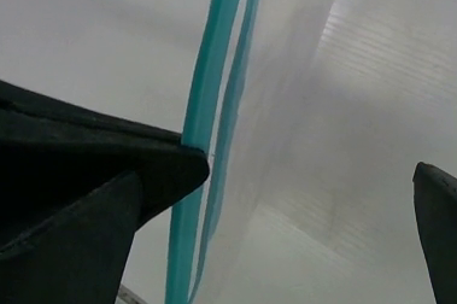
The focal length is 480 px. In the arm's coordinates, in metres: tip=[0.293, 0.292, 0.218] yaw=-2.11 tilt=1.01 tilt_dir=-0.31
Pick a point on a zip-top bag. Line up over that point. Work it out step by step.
Zip-top bag: pixel (314, 42)
Where the gripper would land: (382, 169)
Error right in the picture ≈ -0.045 m
Error up in the picture ≈ 0.092 m
Picture right, in the arm's axes = (cos(yaw), sin(yaw)) = (cos(-2.11), sin(-2.11)) = (-0.513, -0.858)
Picture up, in the arm's axes = (-sin(yaw), cos(yaw)) = (0.858, -0.513)
Move = error right × picture right + error up × picture up = -0.045 × (-0.513, -0.858) + 0.092 × (0.858, -0.513) = (0.102, -0.009) m
Target = tip + move = (0.293, 0.292) + (0.102, -0.009) = (0.395, 0.283) m
Distance to move = √(0.102² + (-0.009)²) = 0.102 m
Lined up before the move (within 0.02 m)? 0.102 ≥ 0.02, so no
